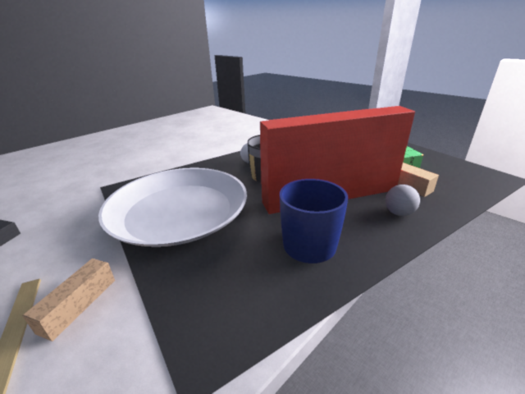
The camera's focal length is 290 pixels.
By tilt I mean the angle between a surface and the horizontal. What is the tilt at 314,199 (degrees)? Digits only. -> 87
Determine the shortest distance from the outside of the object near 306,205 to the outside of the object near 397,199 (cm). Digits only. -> 9.3
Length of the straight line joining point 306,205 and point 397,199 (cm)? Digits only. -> 12.4
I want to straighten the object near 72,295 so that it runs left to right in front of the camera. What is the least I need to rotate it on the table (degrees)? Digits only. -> 70
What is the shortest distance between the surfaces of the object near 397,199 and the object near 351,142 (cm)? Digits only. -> 3.4
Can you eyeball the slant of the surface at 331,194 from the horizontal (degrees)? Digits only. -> 88
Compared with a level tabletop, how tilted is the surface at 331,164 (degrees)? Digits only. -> 90
